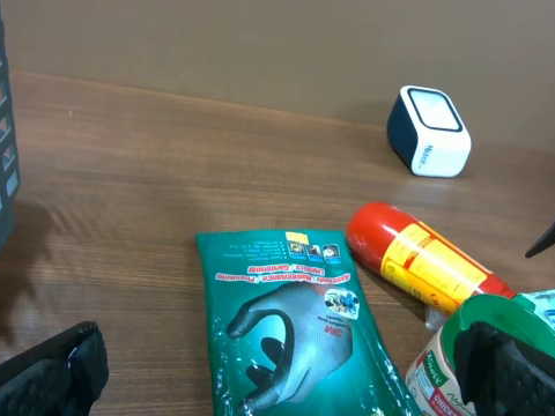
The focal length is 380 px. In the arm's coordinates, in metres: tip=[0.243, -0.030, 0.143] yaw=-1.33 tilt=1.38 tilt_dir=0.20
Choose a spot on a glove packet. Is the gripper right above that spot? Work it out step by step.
Glove packet: at (300, 358)
Going straight down, the gripper lands: below the picture
Offset right in the picture ≈ 0.038 m
Offset up in the picture ≈ 0.082 m
Picture right, in the arm's axes = (cos(yaw), sin(yaw)) = (cos(-1.33), sin(-1.33)) = (0.238, -0.971)
Picture up, in the arm's axes = (-sin(yaw), cos(yaw)) = (0.971, 0.238)
Move = offset right × picture right + offset up × picture up = 0.038 × (0.238, -0.971) + 0.082 × (0.971, 0.238) = (0.089, -0.017) m
New position = tip + move = (0.243, -0.030) + (0.089, -0.017) = (0.332, -0.047) m
Distance to move = √(0.089² + (-0.017)²) = 0.091 m
Lined up (within 0.02 m)? 0.091 ≥ 0.02, so no
